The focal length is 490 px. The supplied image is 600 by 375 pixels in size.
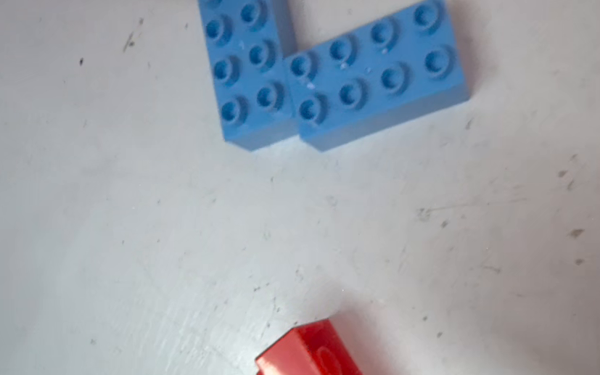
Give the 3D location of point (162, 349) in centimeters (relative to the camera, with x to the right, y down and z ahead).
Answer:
(-5.9, 6.9, 22.7)

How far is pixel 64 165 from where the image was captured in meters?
0.266

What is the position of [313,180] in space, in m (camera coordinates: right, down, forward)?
(0.007, -0.002, 0.205)

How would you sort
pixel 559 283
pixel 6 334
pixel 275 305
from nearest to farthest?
pixel 559 283 → pixel 275 305 → pixel 6 334

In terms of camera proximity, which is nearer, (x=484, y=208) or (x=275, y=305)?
(x=484, y=208)

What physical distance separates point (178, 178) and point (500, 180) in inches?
5.57

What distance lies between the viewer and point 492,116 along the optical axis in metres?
0.176

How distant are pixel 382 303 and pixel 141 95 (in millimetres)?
146

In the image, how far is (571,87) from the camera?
16.5 centimetres

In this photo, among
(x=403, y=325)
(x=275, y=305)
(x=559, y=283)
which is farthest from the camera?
(x=275, y=305)

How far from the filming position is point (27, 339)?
263mm

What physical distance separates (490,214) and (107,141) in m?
0.181

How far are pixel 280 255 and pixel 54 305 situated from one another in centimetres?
12.3

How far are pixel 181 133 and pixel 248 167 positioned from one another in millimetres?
38

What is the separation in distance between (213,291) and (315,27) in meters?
0.114

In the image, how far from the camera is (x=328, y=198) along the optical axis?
0.659ft

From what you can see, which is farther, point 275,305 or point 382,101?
point 275,305

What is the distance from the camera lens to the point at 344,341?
189 millimetres

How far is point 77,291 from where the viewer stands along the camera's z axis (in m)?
0.253

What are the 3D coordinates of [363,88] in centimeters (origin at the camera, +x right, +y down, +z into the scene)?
(2.4, -3.2, 17.6)

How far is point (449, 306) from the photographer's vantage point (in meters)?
0.173

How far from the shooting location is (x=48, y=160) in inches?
10.66
